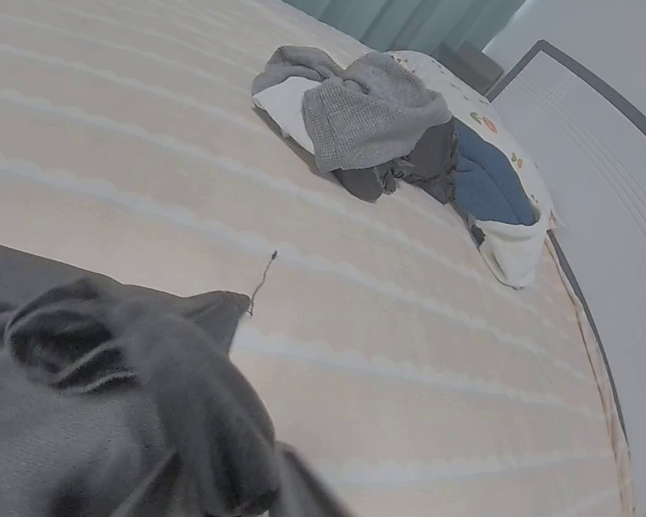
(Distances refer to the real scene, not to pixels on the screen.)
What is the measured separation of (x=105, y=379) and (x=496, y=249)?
19.94 inches

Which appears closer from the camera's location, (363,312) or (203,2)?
(363,312)

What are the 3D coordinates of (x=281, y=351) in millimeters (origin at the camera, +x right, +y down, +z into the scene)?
(-25, 58, 199)

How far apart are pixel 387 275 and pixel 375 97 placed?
176 millimetres

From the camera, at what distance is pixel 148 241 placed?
0.183 meters

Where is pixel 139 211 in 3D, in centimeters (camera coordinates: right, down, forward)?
(-11.8, -3.3, 19.1)

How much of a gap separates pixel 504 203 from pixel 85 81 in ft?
1.770

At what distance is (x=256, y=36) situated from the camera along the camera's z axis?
1.731 ft

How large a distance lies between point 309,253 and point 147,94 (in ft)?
0.713

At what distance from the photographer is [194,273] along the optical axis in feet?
0.626

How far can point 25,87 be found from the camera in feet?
0.607

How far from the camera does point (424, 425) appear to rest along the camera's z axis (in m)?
0.240

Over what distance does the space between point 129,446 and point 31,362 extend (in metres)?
0.053

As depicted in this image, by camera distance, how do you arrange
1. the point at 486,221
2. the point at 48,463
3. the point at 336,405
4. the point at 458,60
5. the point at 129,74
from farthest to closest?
the point at 458,60 → the point at 486,221 → the point at 129,74 → the point at 336,405 → the point at 48,463

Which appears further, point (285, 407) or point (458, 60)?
point (458, 60)

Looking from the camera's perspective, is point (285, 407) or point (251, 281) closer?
point (285, 407)

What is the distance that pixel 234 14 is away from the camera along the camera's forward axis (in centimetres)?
56.3

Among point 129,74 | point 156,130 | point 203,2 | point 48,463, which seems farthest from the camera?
point 203,2

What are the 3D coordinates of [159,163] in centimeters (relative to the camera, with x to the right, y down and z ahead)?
(-12.2, -7.6, 22.5)

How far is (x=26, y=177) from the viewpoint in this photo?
0.151 metres

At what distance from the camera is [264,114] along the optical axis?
0.354 m

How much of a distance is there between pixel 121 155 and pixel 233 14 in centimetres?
54.3

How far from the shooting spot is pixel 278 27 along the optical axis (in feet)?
2.098
